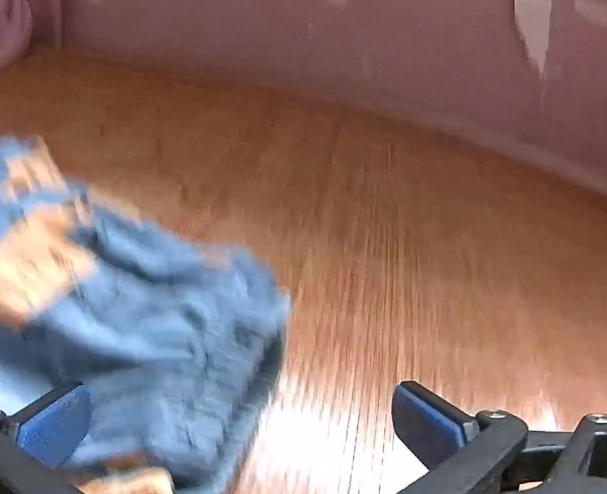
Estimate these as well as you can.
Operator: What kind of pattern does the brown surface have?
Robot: Streaky wood grain
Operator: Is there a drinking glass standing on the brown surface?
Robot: No, there is no drinking glass on it.
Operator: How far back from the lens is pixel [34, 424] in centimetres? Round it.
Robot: 9 cm
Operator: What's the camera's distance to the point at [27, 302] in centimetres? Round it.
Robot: 16 cm
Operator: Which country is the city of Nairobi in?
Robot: Kenya
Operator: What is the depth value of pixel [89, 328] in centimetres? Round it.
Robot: 16 cm
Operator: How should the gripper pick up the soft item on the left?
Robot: Pinch a raised fold and lift gently
